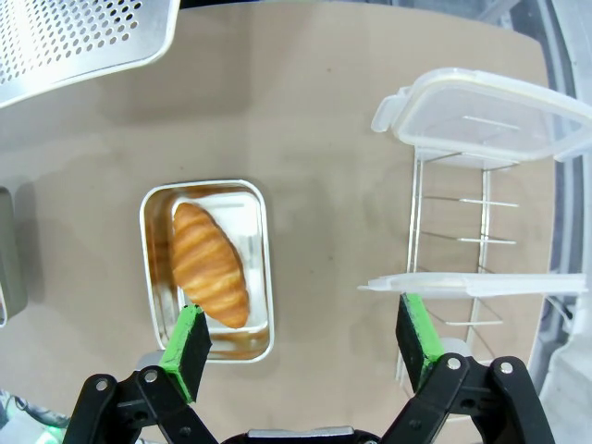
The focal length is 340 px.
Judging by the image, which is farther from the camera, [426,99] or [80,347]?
[80,347]

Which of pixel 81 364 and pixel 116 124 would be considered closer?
pixel 116 124

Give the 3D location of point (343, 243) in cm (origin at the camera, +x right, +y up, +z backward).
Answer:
(5.2, -1.7, -36.6)

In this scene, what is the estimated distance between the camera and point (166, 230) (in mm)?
352

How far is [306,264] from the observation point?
36.9 cm

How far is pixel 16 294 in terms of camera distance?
13.97 inches

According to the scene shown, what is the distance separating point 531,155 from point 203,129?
0.379 meters

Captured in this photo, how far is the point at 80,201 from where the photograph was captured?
367 millimetres

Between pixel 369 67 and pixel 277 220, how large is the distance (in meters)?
0.201

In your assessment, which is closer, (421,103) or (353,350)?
(421,103)

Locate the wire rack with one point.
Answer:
(467, 238)

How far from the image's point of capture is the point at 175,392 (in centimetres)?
8.2

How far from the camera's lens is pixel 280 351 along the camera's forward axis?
381 mm

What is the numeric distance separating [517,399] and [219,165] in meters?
0.345

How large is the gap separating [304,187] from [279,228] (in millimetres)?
53

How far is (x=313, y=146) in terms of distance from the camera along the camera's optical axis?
356 mm

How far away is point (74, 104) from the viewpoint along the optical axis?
1.162ft

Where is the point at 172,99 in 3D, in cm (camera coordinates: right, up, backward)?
(-14.3, 14.8, -35.2)
